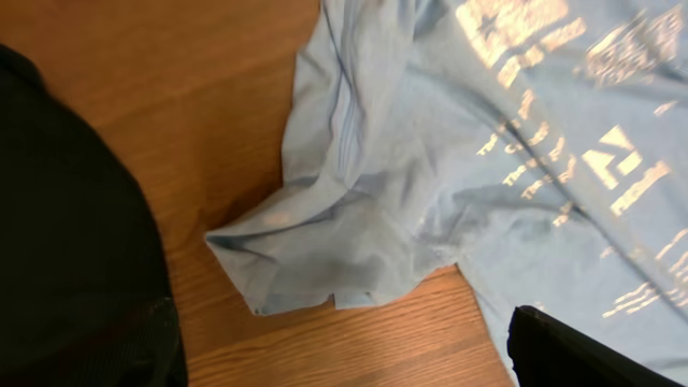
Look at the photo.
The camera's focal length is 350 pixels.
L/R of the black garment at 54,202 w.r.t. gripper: left
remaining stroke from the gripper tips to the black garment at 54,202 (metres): 0.169
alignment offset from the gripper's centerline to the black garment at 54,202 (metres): 0.227 to the left / 0.052 down
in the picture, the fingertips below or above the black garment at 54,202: below
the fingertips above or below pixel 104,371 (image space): above
